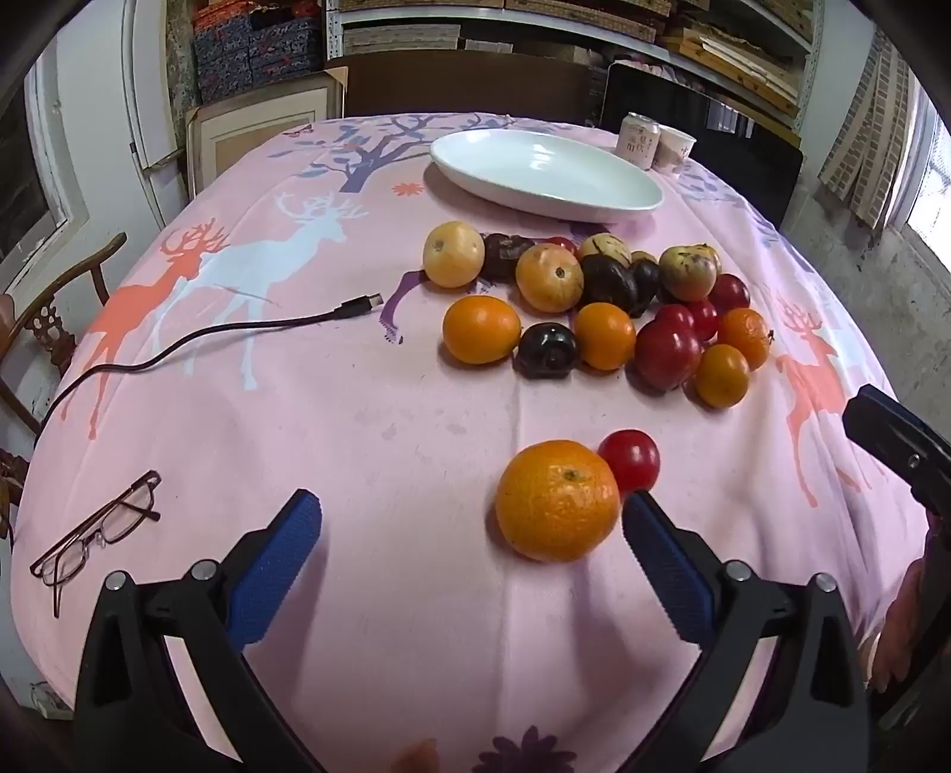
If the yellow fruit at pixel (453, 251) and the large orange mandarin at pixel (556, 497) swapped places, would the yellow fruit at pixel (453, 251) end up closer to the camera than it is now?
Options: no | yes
yes
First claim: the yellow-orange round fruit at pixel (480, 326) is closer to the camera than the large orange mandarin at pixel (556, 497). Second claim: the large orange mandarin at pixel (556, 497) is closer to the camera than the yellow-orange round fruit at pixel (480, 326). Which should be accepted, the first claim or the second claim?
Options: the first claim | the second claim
the second claim
